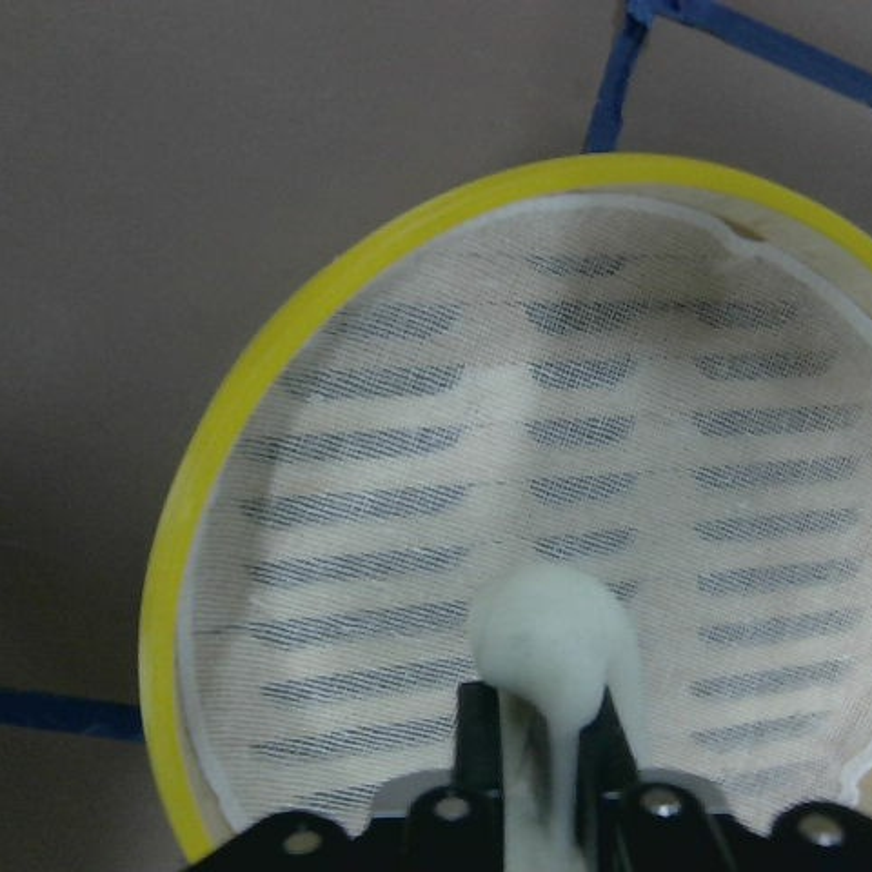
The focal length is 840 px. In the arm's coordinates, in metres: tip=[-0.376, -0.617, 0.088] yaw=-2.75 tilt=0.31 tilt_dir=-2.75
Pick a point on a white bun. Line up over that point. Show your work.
White bun: pixel (551, 638)
Going straight down, the gripper lands at: (533, 741)
Error right in the picture ≈ 0.006 m
Error up in the picture ≈ 0.018 m
Picture right, in the arm's axes = (cos(yaw), sin(yaw)) = (cos(-2.75), sin(-2.75)) = (-0.924, -0.382)
Picture up, in the arm's axes = (-sin(yaw), cos(yaw)) = (0.382, -0.924)
Move = error right · picture right + error up · picture up = 0.006 · (-0.924, -0.382) + 0.018 · (0.382, -0.924) = (0.001, -0.019) m
Target = tip + move = (-0.376, -0.617) + (0.001, -0.019) = (-0.375, -0.636) m
Distance to move = √(0.001² + (-0.019)²) = 0.019 m
Already lined up (within 0.02 m)? 0.019 < 0.02, so yes
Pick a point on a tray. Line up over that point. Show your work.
Tray: pixel (698, 453)
Going straight down, the gripper lands at: (533, 741)
Error right in the picture ≈ 0.072 m
Error up in the picture ≈ 0.045 m
Picture right, in the arm's axes = (cos(yaw), sin(yaw)) = (cos(-2.75), sin(-2.75)) = (-0.924, -0.382)
Picture up, in the arm's axes = (-sin(yaw), cos(yaw)) = (0.382, -0.924)
Move = error right · picture right + error up · picture up = 0.072 · (-0.924, -0.382) + 0.045 · (0.382, -0.924) = (-0.049, -0.069) m
Target = tip + move = (-0.376, -0.617) + (-0.049, -0.069) = (-0.425, -0.686) m
Distance to move = √((-0.049)² + (-0.069)²) = 0.085 m
Already lined up (within 0.02 m)? 0.085 ≥ 0.02, so no
